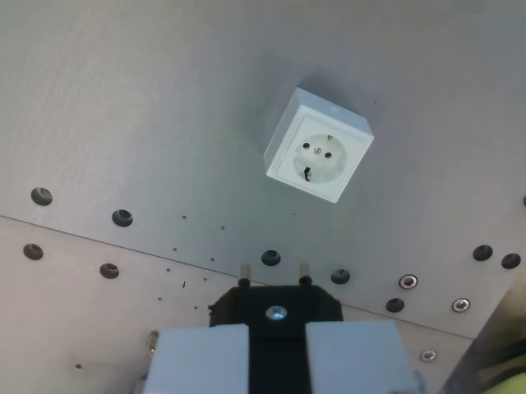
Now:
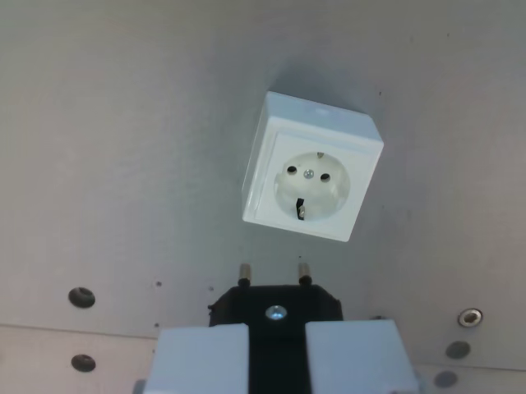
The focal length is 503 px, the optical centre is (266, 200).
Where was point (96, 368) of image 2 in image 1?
[119, 276]
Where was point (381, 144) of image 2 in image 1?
[372, 137]
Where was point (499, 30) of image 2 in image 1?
[463, 75]
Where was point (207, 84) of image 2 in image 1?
[255, 73]
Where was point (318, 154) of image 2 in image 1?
[328, 137]
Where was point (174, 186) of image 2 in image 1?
[214, 144]
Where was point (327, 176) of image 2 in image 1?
[330, 155]
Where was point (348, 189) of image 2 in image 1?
[343, 165]
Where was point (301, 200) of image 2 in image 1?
[308, 168]
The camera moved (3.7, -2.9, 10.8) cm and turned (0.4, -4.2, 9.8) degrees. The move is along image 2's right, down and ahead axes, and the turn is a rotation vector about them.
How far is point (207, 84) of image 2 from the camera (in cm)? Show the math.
In image 1: (255, 73)
Lens distortion: small
Without the rotation = (255, 73) rotated by (-0.4, 4.2, -9.8) degrees = (271, 77)
Parallax in x = 271 - 207 = 64 px
Pixels from centre = 271 - 266 = 5 px
Depth = (focal length · move right - pixels from centre · move ahead) / parallax = (503 · 3.7 - 5 · 10.8) / 64 = (1861.1 - 54) / 64 = 1807.1 / 64 = 28.2 cm
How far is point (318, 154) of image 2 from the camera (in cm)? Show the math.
In image 1: (328, 137)
Lens distortion: small
Without the rotation = (328, 137) rotated by (-0.4, 4.2, -9.8) degrees = (354, 127)
Parallax in x = 354 - 318 = 36 px
Pixels from centre = 354 - 266 = 88 px
Depth = (focal length · move right - pixels from centre · move ahead) / parallax = (503 · 3.7 - 88 · 10.8) / 36 = (1861.1 - 950.4) / 36 = 910.7 / 36 = 25.3 cm
